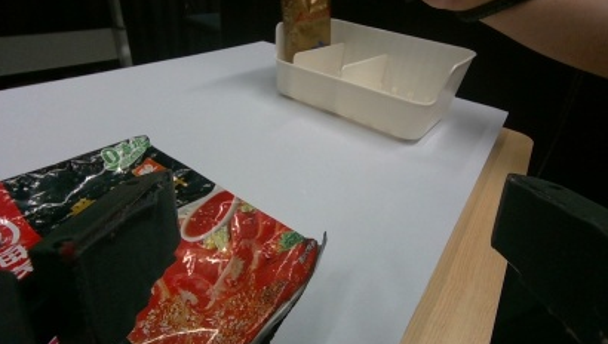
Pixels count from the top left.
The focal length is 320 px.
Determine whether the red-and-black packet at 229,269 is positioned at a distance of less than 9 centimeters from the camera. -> No
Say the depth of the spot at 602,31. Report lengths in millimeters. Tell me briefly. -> In this image, the depth of the spot at 602,31 is roughly 285 millimeters.
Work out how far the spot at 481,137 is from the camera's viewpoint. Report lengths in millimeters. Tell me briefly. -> The spot at 481,137 sits 417 millimeters from the camera.
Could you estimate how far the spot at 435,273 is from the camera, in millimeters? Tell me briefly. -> The z-distance from the camera to the spot at 435,273 is 241 millimeters.
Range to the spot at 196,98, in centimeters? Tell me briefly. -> In camera coordinates, the spot at 196,98 has a depth of 42.4 centimeters.
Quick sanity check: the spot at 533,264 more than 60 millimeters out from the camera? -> Yes
